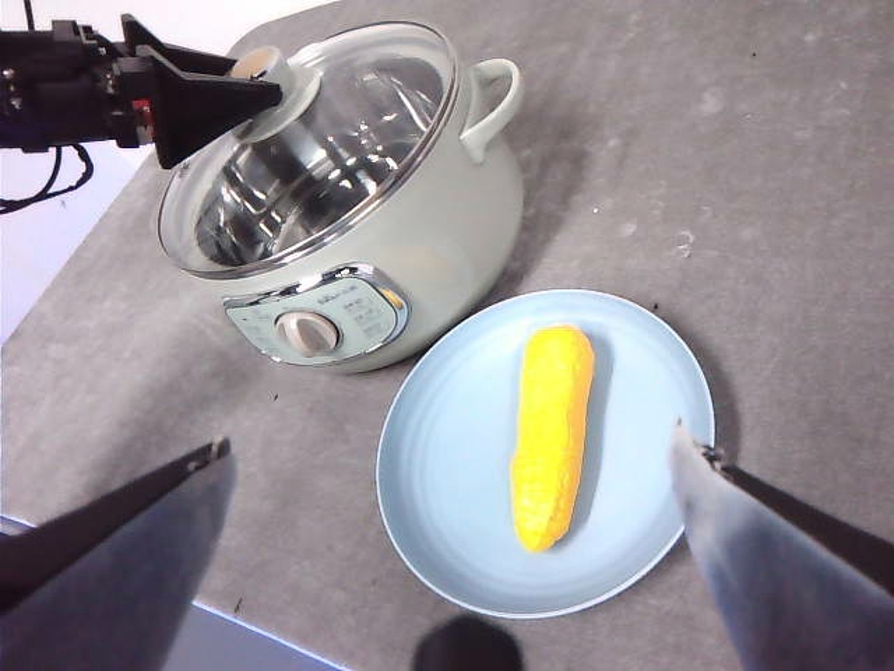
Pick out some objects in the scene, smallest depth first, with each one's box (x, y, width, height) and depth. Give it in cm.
- yellow corn cob: [511, 326, 84, 226]; 36.0 cm
- white electric cooking pot: [159, 22, 363, 350]; 36.2 cm
- light blue plate: [377, 289, 337, 329]; 40.4 cm

